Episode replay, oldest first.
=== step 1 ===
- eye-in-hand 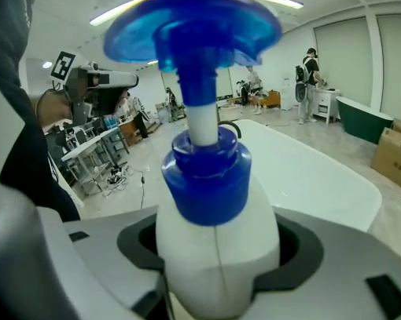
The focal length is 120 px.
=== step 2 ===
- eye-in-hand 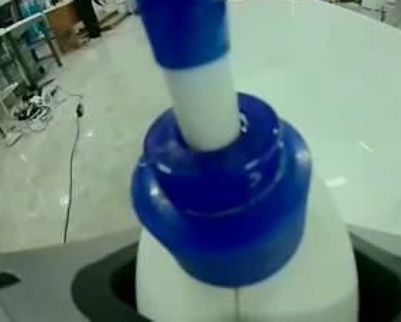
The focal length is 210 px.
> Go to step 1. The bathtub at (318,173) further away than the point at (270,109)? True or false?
False
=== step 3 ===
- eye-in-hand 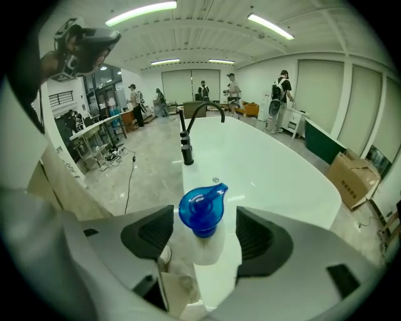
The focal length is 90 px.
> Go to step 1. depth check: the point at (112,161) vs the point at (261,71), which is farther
point at (261,71)
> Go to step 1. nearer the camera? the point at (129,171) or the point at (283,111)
point at (129,171)
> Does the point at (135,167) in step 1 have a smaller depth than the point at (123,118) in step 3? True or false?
True
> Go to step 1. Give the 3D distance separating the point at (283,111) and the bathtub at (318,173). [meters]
3.55
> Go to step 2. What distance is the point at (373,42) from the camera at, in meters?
0.54
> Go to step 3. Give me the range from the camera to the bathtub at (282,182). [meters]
0.58
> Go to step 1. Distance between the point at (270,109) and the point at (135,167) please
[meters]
4.44
